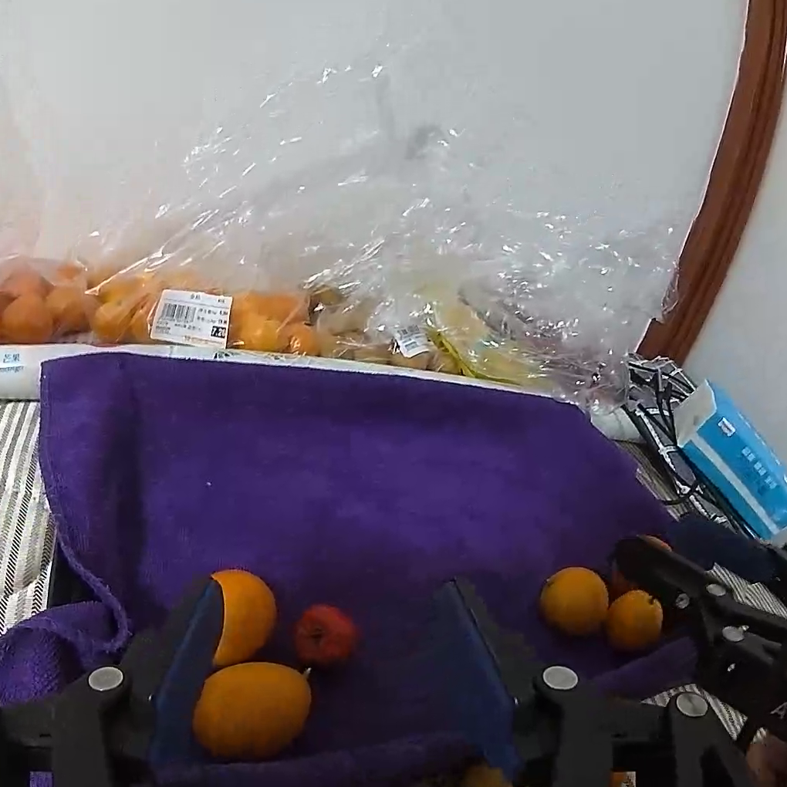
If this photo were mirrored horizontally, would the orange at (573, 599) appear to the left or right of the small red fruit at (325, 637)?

left

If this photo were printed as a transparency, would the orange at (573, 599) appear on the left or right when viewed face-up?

right

